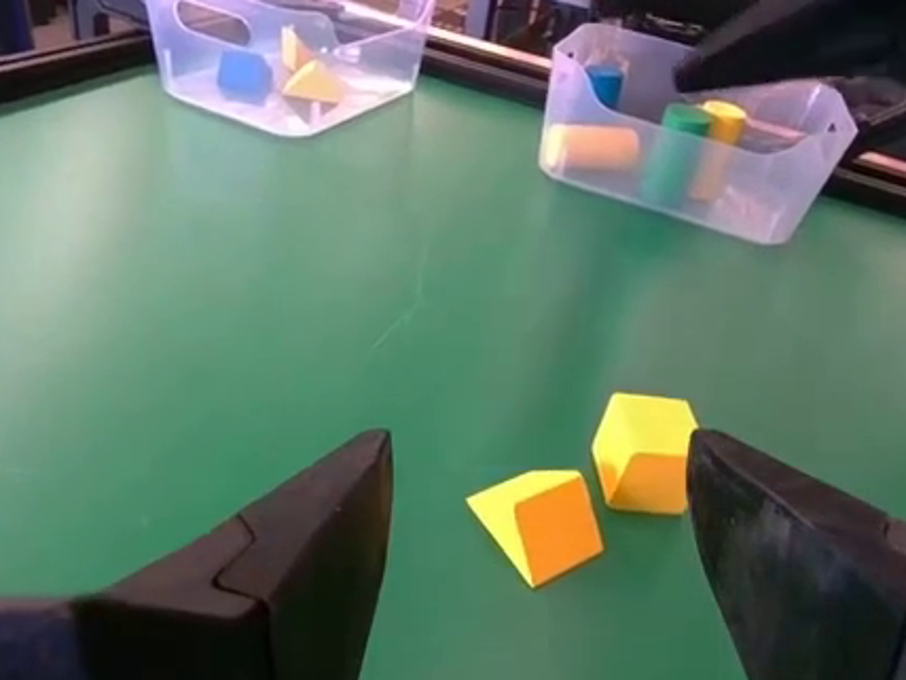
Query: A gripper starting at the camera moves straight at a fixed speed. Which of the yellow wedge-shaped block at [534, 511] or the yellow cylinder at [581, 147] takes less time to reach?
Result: the yellow wedge-shaped block
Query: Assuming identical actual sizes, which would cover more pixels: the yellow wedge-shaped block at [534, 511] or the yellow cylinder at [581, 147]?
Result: the yellow wedge-shaped block
